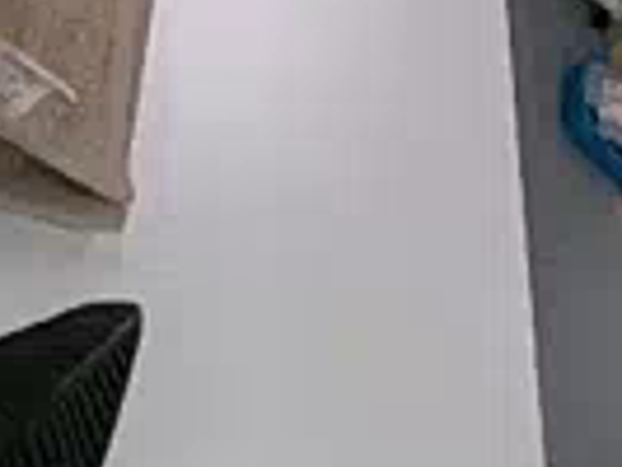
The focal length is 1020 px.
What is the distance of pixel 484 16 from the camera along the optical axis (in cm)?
56.1

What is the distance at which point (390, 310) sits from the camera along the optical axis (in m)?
0.440

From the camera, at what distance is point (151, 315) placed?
36.2cm

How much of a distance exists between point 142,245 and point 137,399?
5.2 cm

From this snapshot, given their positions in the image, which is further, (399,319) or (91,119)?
(399,319)

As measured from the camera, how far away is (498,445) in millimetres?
460

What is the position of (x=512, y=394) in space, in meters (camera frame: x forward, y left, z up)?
(0.477, -0.094, -0.075)

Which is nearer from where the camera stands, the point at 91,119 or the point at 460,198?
the point at 91,119

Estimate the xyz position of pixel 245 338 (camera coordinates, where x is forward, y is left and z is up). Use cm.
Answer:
(38.6, 2.1, -3.7)

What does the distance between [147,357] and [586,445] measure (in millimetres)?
1756

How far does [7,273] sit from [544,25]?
214.1cm

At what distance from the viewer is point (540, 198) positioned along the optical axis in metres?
2.102

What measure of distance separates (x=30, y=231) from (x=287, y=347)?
0.343 feet

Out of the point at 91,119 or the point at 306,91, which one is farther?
the point at 306,91

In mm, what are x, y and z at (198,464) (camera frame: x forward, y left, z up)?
(357, 34, -74)

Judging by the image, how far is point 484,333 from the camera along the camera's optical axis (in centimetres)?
47.7

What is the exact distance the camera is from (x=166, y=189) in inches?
15.04

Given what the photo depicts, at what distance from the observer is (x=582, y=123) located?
219.9cm

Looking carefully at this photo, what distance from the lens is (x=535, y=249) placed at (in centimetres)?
203.9

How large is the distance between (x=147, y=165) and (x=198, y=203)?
0.078ft

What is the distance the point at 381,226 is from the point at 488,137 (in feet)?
0.356
